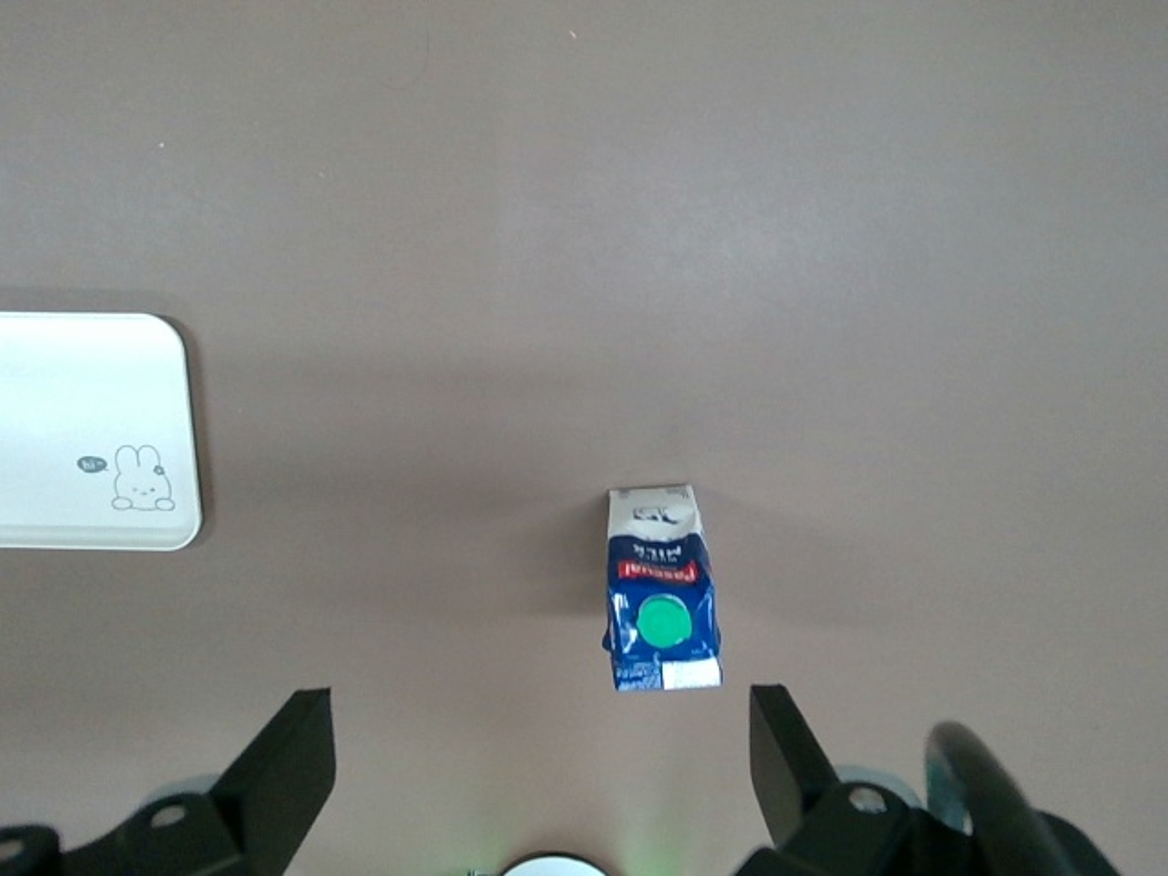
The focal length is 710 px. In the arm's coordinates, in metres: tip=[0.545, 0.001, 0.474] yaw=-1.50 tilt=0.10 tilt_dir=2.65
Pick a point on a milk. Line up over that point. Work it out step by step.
Milk: at (661, 592)
Going straight down, the gripper lands at: (599, 401)
Offset right in the image ≈ 0.045 m
Offset up in the image ≈ -0.098 m
Image right, in the arm's axes = (cos(yaw), sin(yaw)) = (cos(-1.50), sin(-1.50)) = (0.071, -0.997)
Image up, in the arm's axes = (-sin(yaw), cos(yaw)) = (0.997, 0.071)
Move = offset right × image right + offset up × image up = 0.045 × (0.071, -0.997) + (-0.098) × (0.997, 0.071) = (-0.095, -0.052) m
New position = tip + move = (0.545, 0.001) + (-0.095, -0.052) = (0.450, -0.051) m
Length of the move = √((-0.095)² + (-0.052)²) = 0.108 m
Lined up to begin with (within 0.02 m)? 0.108 ≥ 0.02, so no
